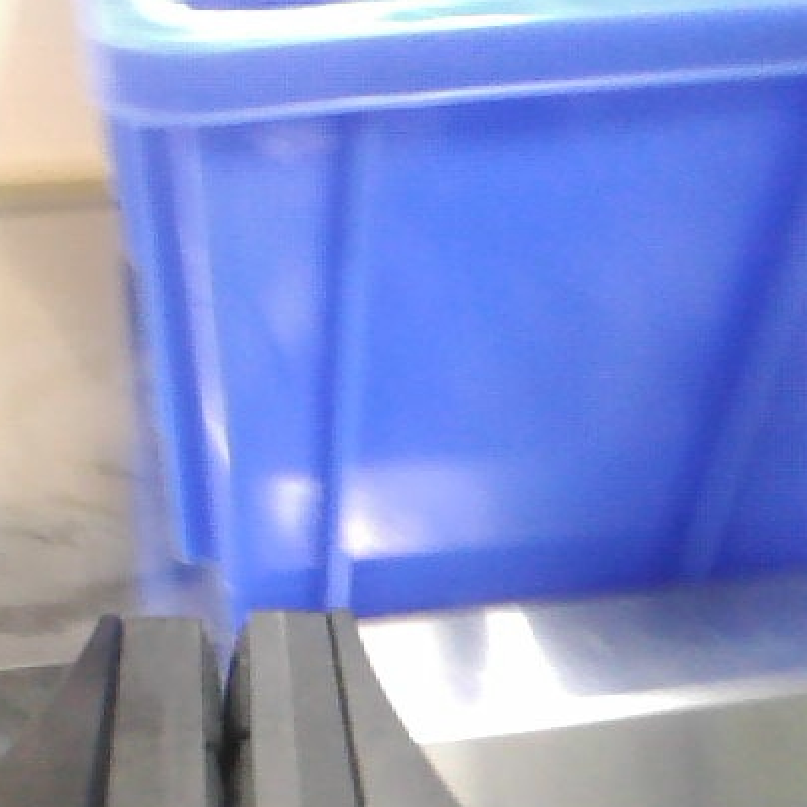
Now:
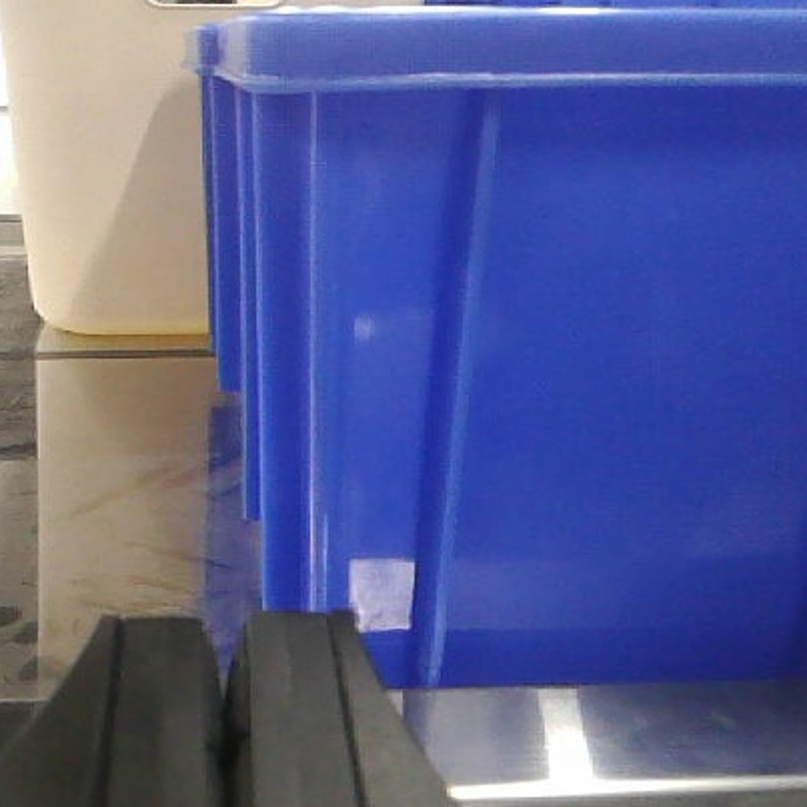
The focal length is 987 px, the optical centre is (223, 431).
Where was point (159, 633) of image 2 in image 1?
on the gripper
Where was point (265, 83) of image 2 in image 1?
[139, 117]
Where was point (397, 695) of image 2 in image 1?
hidden
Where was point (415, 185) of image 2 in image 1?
[299, 189]
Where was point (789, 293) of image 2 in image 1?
[668, 259]
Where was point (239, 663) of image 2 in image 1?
on the gripper
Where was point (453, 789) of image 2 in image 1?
hidden
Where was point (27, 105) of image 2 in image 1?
out of view
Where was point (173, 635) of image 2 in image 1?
on the gripper
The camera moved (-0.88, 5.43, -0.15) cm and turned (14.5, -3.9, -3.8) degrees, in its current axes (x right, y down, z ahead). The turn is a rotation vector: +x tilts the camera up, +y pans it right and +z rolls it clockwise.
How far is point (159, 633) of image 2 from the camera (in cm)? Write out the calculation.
In image 1: it moves with the camera, so can't triangulate
Estimated depth ~ 10.3 cm
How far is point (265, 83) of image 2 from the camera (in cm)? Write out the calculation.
In image 1: (139, 117)
Lens distortion: small
Without the rotation = (139, 117) rotated by (-14.5, 3.9, 3.8) degrees = (221, 375)
Disparity in y = 375 - 83 = 292 px
Pixels from centre = 375 - 431 = -56 px
Depth = (focal length * move down - pixels from centre * move ahead) / disparity = (987 * 5.43 - (-56) * (-0.15)) / 292 = (5359.41 - 8.4) / 292 = 5351.01 / 292 = 18.3 cm
